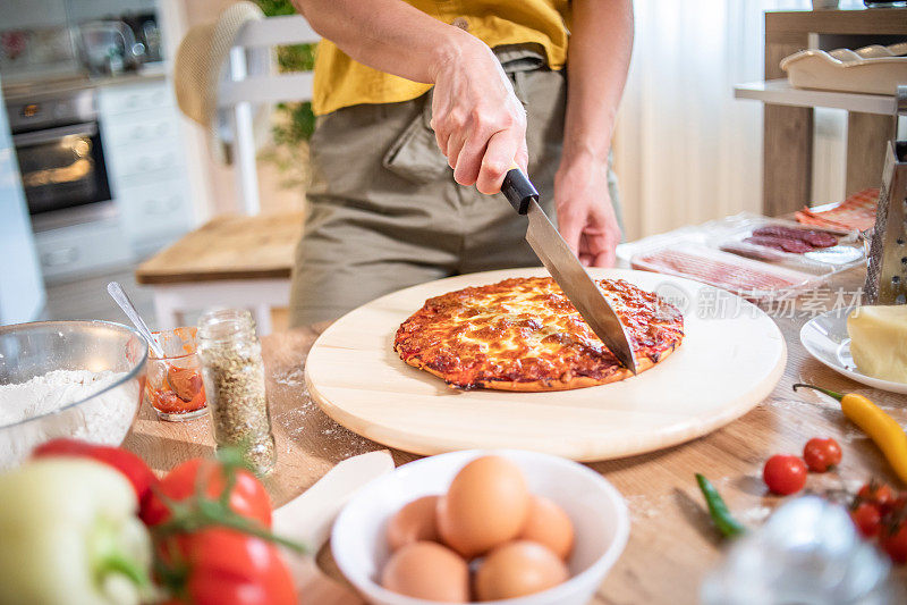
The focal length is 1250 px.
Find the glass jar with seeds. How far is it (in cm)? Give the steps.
Pixel: (236, 385)
Endpoints: (219, 310), (259, 473)
Size in the image = √((259 − 219)² + (473 − 310)²) = 168 px
Actual size ≈ 11.5 cm
Distance from the camera = focal length × actual size ÷ size in the image = 1250 × 11.5 ÷ 168 = 85.6 cm
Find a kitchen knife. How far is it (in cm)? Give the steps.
Pixel: (567, 268)
Endpoints: (506, 175), (635, 372)
Size in the image = √((635 − 506)² + (372 − 175)²) = 235 px
Actual size ≈ 18.7 cm
Distance from the camera = focal length × actual size ÷ size in the image = 1250 × 18.7 ÷ 235 = 99.5 cm
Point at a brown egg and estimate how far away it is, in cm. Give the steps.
Pixel: (483, 506)
Endpoints: (454, 548), (514, 464)
Size in the image = √((514 − 454)² + (548 − 464)²) = 103 px
Actual size ≈ 5.7 cm
Distance from the camera = focal length × actual size ÷ size in the image = 1250 × 5.7 ÷ 103 = 69.2 cm
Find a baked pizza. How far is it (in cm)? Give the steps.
Pixel: (532, 336)
Endpoints: (393, 341), (681, 332)
Size in the image = √((681 − 393)² + (341 − 332)²) = 288 px
Actual size ≈ 23.1 cm
Distance from the camera = focal length × actual size ÷ size in the image = 1250 × 23.1 ÷ 288 = 100.3 cm
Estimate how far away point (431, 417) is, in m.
0.887
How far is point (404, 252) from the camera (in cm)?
132.0
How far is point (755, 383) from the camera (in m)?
0.896
